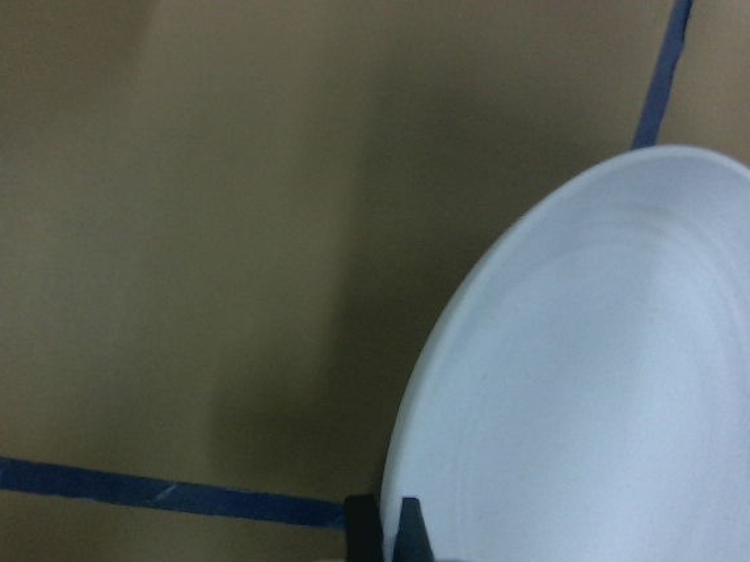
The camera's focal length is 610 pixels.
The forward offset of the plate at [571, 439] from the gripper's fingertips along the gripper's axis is 4.9 centimeters.
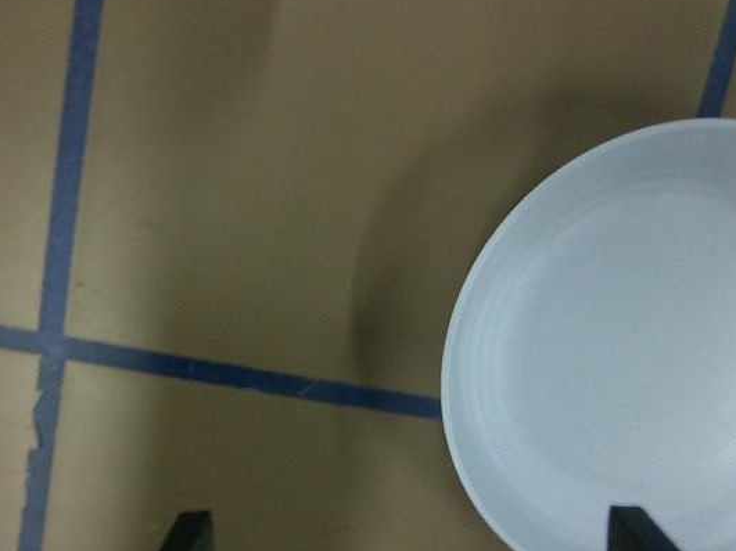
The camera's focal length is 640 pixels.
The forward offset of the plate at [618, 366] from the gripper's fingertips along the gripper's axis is 12.1 centimeters.
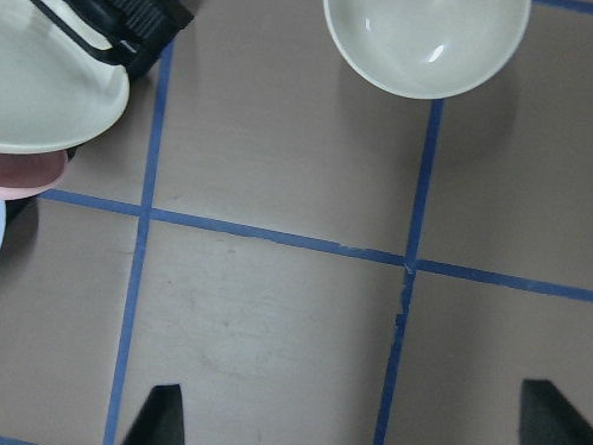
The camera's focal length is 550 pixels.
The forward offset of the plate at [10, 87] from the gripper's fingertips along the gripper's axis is 26.3 centimeters.
